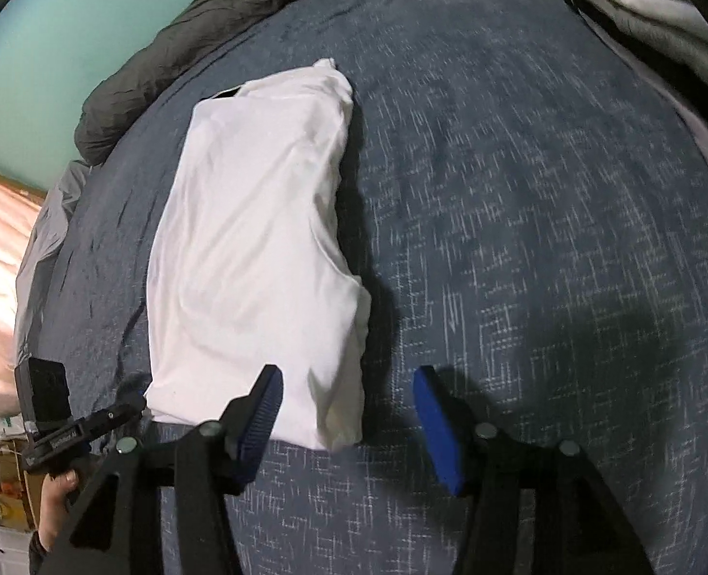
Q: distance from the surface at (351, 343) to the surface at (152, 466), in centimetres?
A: 10.8
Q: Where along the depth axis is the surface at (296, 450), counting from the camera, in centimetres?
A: 16.1
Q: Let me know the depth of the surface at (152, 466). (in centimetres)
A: 5.9
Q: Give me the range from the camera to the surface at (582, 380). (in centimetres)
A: 10.9
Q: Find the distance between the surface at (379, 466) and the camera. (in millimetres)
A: 140
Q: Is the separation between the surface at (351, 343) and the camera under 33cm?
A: Yes
